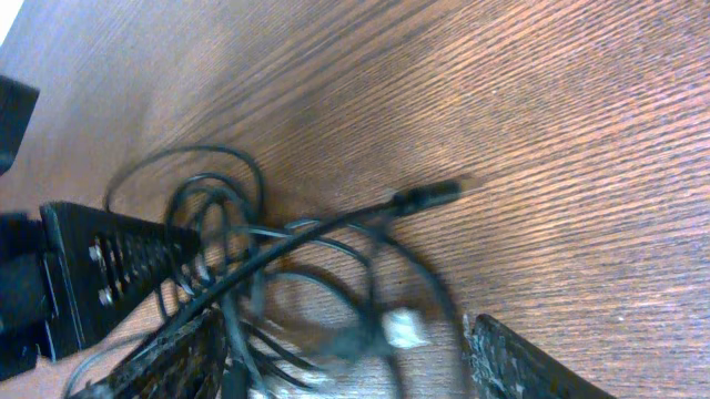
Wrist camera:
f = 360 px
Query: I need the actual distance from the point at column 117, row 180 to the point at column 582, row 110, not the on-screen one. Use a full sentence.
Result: The actual distance between the point at column 117, row 180 and the point at column 582, row 110 is close to 13.2 inches.
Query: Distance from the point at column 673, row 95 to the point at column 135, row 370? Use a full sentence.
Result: The real-world distance between the point at column 135, row 370 and the point at column 673, row 95 is approximately 5.8 inches.
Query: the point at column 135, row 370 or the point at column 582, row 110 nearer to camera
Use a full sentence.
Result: Of the point at column 135, row 370 and the point at column 582, row 110, the shallower in depth is the point at column 135, row 370.
